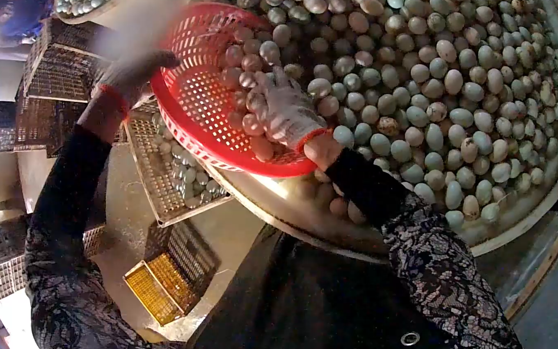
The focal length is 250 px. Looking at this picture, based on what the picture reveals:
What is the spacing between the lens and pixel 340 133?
0.459 m

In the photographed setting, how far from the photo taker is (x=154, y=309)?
1373 millimetres

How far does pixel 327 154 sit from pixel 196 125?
24.3cm

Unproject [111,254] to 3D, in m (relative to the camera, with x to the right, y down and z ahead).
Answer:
(-1.326, 0.615, 1.586)

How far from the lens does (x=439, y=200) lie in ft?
1.359

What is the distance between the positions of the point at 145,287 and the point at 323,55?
1.694 m

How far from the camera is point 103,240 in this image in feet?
5.114

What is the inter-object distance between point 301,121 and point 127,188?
1.577m

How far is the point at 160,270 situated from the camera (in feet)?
4.583

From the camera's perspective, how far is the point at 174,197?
87.0cm

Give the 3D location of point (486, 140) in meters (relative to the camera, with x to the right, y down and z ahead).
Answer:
(0.404, -0.072, 0.362)

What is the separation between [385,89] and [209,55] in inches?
15.19

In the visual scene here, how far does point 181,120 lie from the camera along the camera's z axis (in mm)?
424

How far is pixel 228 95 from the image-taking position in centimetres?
50.8

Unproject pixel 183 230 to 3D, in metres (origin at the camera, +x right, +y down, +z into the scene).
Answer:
(-0.590, 0.338, 1.446)

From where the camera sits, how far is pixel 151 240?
1476 mm
